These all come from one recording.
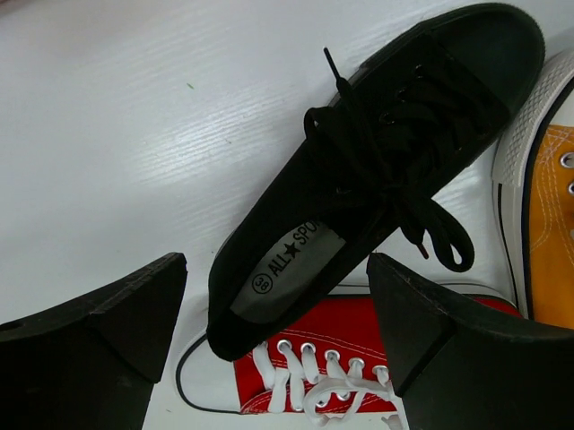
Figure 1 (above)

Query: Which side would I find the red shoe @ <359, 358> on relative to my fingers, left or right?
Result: Right.
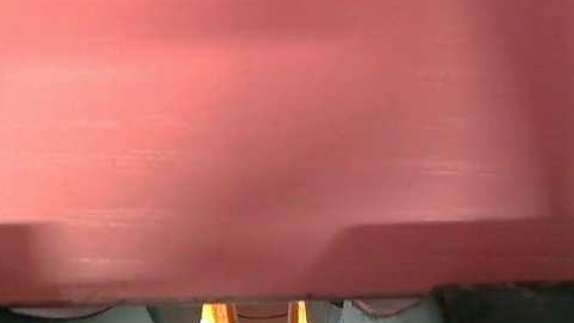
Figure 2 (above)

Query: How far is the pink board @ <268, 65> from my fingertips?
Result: 9.5cm.
